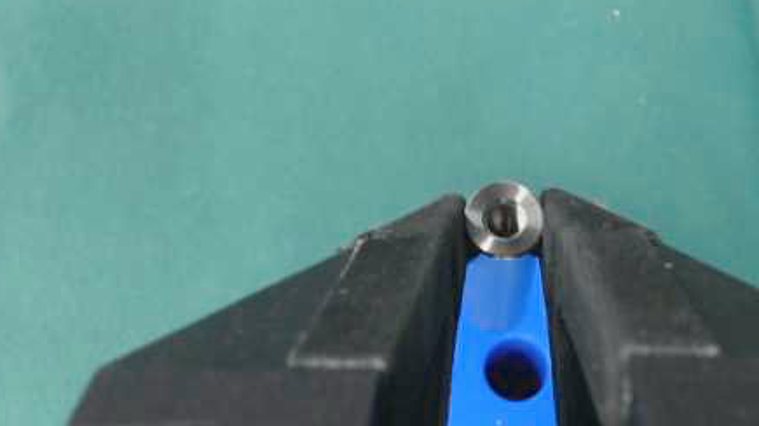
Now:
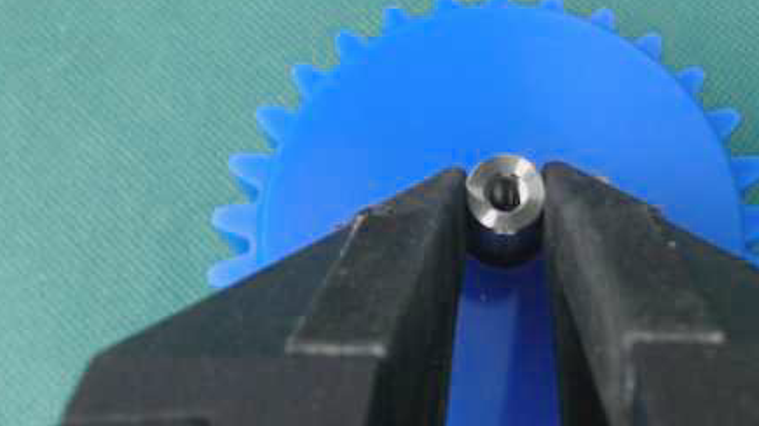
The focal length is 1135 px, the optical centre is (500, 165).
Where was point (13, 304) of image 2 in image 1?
hidden
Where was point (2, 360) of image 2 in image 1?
out of view
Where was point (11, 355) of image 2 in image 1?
out of view
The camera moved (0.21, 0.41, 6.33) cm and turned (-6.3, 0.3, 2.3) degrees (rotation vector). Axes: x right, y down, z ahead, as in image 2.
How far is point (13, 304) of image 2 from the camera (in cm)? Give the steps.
In image 1: hidden, so can't triangulate
Depth by eye ≈ 18.7 cm
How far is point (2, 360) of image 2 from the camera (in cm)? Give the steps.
In image 1: out of view, so can't triangulate
Depth by eye ≈ 18.6 cm
